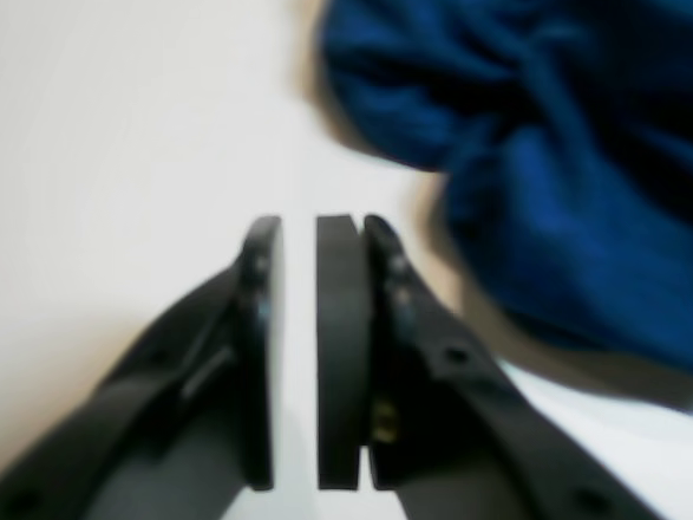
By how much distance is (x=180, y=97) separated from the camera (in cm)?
20.3

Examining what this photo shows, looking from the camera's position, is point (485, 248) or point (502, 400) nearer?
point (502, 400)

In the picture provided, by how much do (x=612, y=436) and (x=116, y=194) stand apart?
15.7 cm

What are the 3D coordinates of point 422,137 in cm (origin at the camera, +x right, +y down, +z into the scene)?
(2.1, -3.5, 18.7)

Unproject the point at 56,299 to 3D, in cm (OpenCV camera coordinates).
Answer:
(-8.7, 1.2, 18.6)

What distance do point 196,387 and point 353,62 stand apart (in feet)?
0.438

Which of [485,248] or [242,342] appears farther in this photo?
[485,248]

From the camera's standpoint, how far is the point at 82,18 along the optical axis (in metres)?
0.215

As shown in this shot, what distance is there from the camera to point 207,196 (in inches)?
7.57

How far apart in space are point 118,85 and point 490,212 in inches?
4.90

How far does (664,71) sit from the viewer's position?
0.158 meters

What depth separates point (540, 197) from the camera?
0.157 meters

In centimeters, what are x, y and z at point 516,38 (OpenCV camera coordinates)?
(4.6, -6.1, 18.2)

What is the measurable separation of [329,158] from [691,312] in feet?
0.339

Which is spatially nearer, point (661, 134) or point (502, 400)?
point (502, 400)

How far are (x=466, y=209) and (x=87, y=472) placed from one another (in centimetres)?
13.3

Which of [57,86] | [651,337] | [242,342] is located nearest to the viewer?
[242,342]

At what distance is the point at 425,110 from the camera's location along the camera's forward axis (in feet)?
0.617

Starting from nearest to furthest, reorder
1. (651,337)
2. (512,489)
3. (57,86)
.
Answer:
(512,489) < (651,337) < (57,86)

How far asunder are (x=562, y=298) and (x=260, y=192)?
0.297ft

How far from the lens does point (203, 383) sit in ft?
0.257

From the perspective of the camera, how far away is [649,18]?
0.157 meters

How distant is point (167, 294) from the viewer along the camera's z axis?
0.184 m
